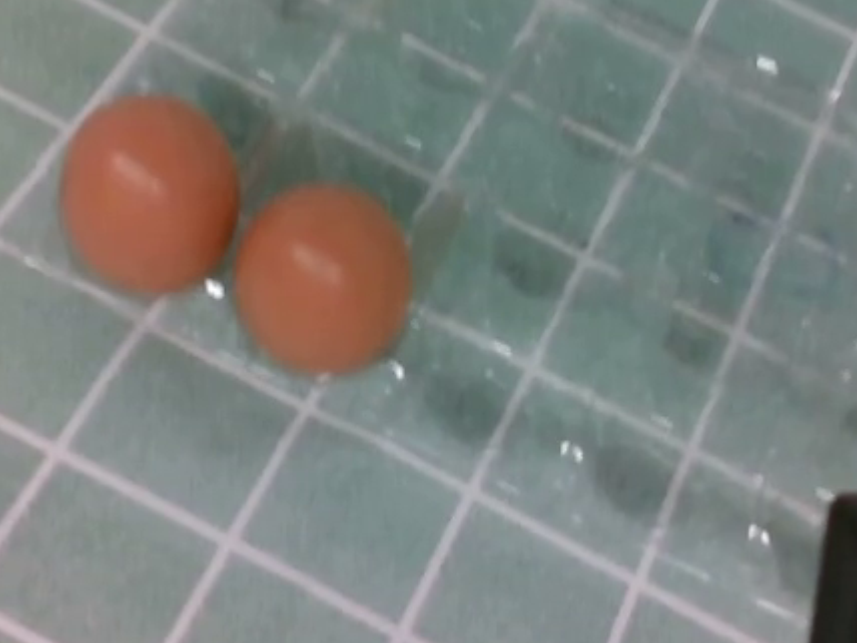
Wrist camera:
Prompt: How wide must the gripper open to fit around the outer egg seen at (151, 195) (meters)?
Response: 0.042 m

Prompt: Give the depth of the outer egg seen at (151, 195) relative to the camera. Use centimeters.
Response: 28.1 cm

